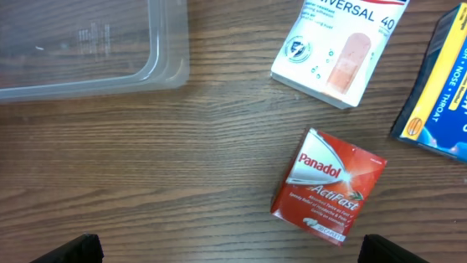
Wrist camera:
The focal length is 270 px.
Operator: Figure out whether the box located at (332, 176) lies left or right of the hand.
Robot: The box located at (332, 176)? right.
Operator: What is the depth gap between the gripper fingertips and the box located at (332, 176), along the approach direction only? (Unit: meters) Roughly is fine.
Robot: Still 0.13 m.
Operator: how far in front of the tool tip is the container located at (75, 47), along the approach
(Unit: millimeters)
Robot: It's 256 mm.
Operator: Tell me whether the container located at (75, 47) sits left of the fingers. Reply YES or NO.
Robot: YES
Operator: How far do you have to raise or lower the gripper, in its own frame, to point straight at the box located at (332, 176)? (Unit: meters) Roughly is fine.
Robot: Shift 0.05 m down.
